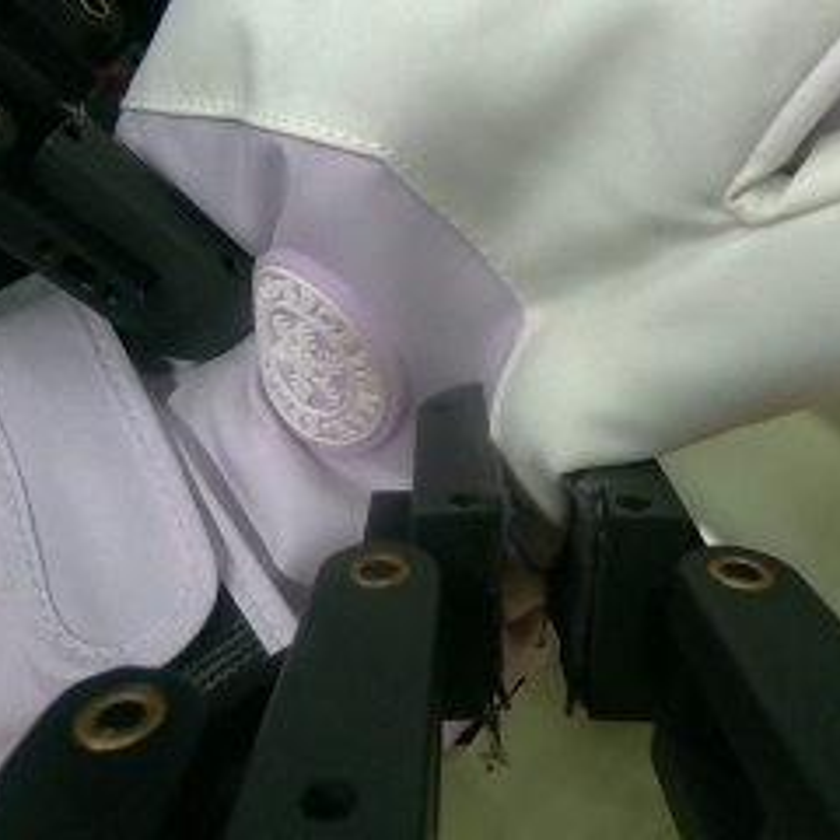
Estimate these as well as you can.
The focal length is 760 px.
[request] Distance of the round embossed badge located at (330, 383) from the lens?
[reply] 3.8in
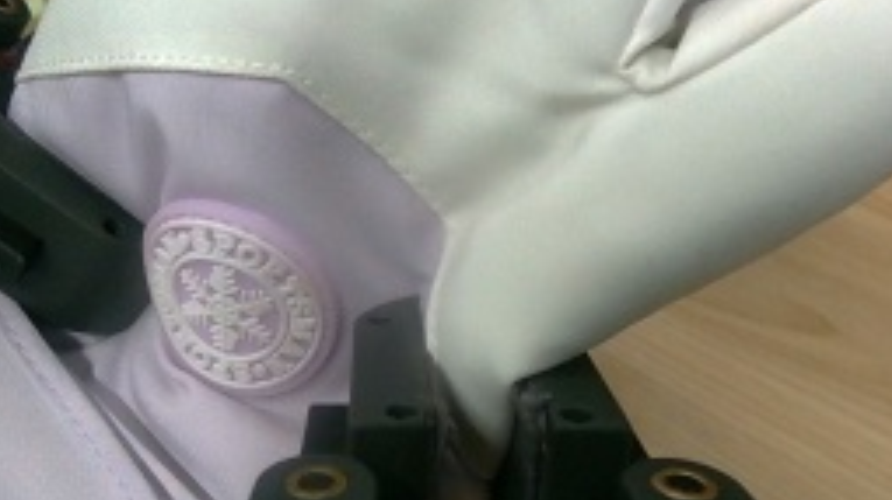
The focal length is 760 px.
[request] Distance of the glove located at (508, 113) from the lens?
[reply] 3.2in
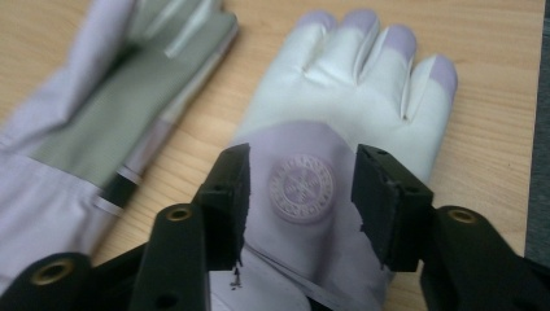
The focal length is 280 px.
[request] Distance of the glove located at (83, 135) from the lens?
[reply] 6.5in
